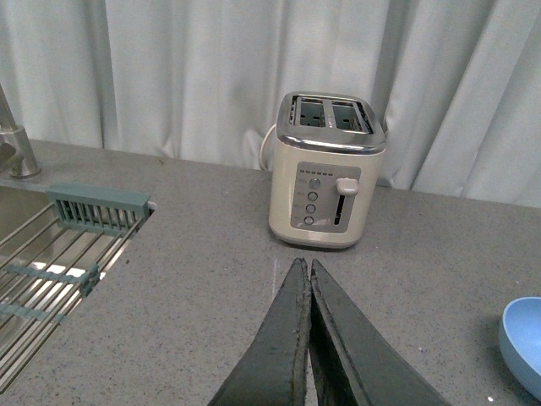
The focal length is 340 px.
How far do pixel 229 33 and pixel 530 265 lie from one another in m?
0.640

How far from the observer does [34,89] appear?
2.412 feet

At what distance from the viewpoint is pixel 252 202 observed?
639 millimetres

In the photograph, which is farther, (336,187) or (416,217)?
(416,217)

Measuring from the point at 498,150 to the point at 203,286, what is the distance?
1.967 ft

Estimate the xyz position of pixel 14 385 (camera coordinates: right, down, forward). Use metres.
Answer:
(-0.255, 0.177, 0.335)

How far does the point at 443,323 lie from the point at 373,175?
21.1 cm

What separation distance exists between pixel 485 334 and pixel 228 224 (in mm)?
399

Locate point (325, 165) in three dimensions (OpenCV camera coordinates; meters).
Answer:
(0.072, -0.055, 0.438)

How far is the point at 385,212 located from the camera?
0.641 m

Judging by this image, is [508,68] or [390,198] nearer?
[508,68]

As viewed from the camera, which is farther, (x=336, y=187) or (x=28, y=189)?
(x=28, y=189)

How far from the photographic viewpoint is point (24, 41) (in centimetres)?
67.7

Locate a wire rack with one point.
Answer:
(51, 262)

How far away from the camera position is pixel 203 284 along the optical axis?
46.0 cm

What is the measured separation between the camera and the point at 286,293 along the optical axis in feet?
0.267

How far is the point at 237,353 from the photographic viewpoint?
1.240 feet

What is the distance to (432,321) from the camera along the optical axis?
433mm
